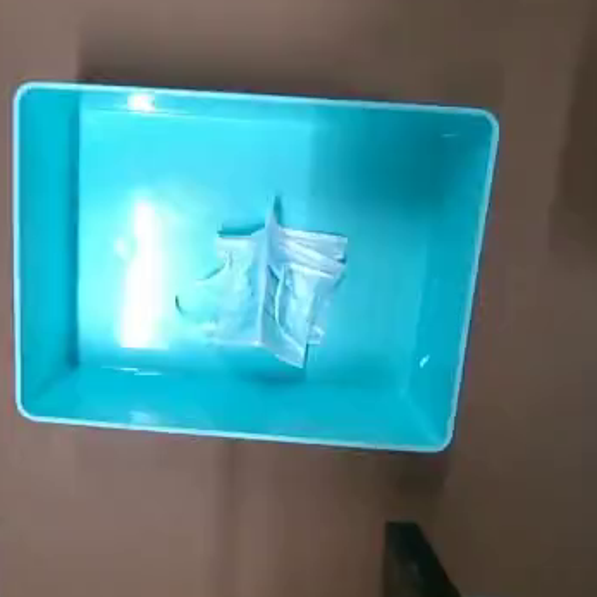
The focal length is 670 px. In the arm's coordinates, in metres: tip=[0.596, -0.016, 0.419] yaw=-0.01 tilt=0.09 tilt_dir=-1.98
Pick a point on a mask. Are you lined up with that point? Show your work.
Mask: pixel (267, 289)
Going straight down, the gripper lands at: (241, 273)
Error right in the picture ≈ 0.022 m
Error up in the picture ≈ -0.014 m
Picture right, in the arm's axes = (cos(yaw), sin(yaw)) = (cos(-0.01), sin(-0.01)) = (1.000, -0.010)
Picture up, in the arm's axes = (-sin(yaw), cos(yaw)) = (0.010, 1.000)
Move = error right × picture right + error up × picture up = 0.022 × (1.000, -0.010) + (-0.014) × (0.010, 1.000) = (0.022, -0.014) m
Goal = tip + move = (0.596, -0.016) + (0.022, -0.014) = (0.618, -0.030) m
Distance to move = √(0.022² + (-0.014)²) = 0.026 m
Lined up (within 0.02 m)? 0.026 ≥ 0.02, so no
